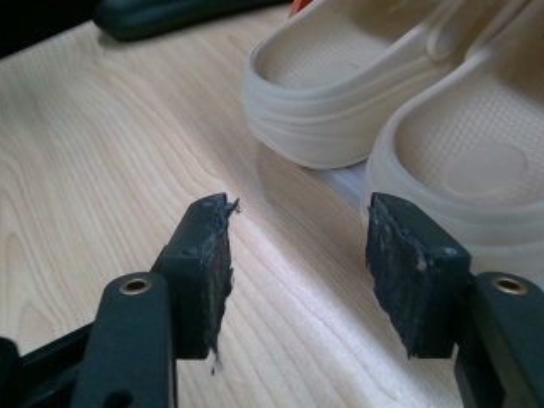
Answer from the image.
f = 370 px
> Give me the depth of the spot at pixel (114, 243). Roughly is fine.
Looks like 22 cm.
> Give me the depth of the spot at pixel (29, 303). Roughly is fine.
Looks like 20 cm.
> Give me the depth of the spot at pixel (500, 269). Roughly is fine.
Looks like 13 cm.
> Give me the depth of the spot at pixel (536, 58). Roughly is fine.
Looks like 19 cm.
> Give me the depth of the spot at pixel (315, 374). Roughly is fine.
Looks like 16 cm.
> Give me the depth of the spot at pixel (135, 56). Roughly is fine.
Looks like 35 cm.
